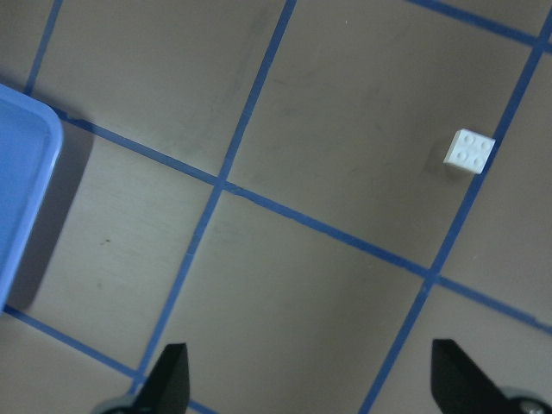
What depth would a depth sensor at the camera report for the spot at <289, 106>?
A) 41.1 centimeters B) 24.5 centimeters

A

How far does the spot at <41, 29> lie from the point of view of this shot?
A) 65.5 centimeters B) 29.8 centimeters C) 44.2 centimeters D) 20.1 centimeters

C

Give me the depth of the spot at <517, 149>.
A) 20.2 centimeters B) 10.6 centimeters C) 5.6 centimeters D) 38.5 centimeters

D

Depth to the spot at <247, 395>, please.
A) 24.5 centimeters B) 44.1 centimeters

B

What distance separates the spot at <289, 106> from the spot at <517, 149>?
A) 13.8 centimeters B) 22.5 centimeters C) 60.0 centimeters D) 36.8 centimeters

B

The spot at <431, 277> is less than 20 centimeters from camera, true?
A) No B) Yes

A

